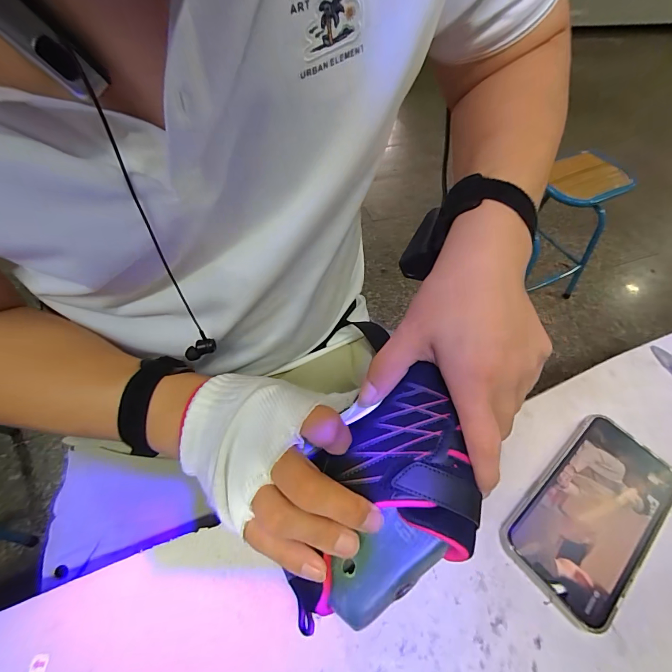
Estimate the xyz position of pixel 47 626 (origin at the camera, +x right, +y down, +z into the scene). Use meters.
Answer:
(-0.189, 0.191, 0.231)

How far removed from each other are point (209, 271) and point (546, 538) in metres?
0.333

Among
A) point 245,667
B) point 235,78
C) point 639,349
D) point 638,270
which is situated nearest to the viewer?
point 235,78

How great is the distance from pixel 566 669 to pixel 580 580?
0.054 meters

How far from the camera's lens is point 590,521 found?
0.913ft

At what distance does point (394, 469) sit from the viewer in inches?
8.79

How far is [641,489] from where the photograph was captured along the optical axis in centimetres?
29.2

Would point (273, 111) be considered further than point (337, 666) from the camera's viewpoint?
No

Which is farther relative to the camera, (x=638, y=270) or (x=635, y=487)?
(x=638, y=270)

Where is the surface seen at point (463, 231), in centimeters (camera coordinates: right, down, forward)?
(9.1, -7.5, 25.0)

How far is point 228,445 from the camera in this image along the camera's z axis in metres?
0.219

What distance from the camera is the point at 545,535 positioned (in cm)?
26.8

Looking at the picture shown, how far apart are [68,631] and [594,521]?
385mm

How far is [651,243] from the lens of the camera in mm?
1673

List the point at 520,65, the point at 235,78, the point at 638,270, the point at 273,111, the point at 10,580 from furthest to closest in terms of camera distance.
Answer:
1. the point at 638,270
2. the point at 10,580
3. the point at 520,65
4. the point at 273,111
5. the point at 235,78

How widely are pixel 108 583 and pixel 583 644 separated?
331 millimetres

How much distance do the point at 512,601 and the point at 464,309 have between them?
0.705 ft

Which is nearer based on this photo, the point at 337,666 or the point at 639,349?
the point at 337,666

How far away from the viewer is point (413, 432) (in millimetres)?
233

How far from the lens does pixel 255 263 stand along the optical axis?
0.280 metres

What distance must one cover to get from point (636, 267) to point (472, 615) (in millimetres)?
1979

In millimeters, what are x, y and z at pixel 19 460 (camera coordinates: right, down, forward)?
(-909, 359, 1009)

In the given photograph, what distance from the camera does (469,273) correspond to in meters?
0.234
